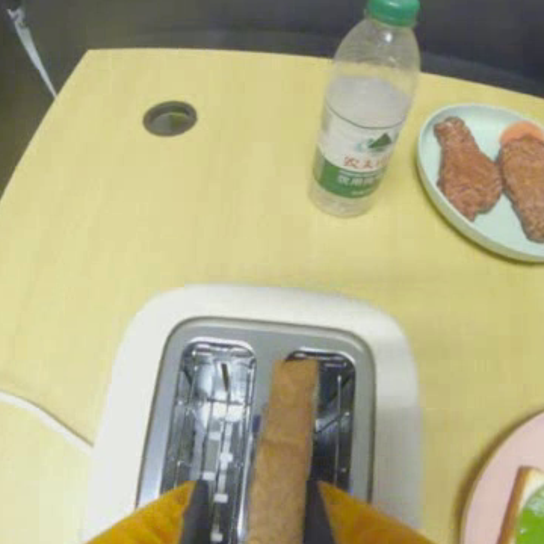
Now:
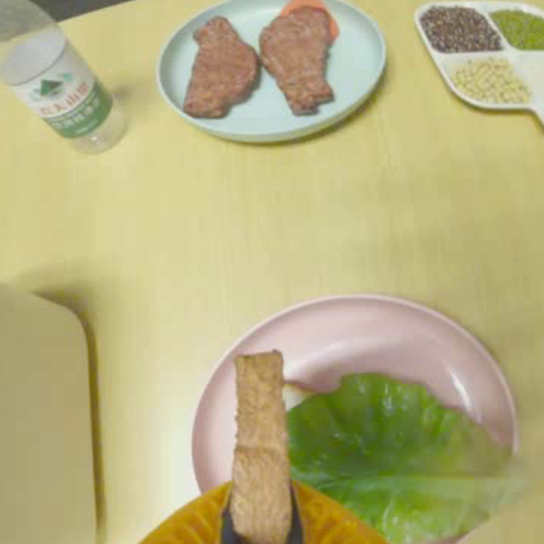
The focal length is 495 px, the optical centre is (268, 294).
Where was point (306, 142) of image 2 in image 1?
[537, 266]
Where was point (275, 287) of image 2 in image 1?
[515, 389]
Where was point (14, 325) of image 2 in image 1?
hidden
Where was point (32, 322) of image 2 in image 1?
hidden
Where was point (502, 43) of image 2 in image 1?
out of view
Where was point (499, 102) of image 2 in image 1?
out of view
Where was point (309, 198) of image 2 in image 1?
[538, 315]
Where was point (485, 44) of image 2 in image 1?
out of view
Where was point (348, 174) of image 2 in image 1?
out of view
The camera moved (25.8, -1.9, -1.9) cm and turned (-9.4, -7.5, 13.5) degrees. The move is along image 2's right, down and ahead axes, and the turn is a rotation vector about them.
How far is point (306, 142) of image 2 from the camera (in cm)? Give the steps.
Same point in image 1: (537, 266)
Lens distortion: too large to triangulate
Depth ≈ 40.4 cm
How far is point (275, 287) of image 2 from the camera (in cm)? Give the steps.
Same point in image 1: (515, 389)
Lens distortion: too large to triangulate
Depth ≈ 36.8 cm
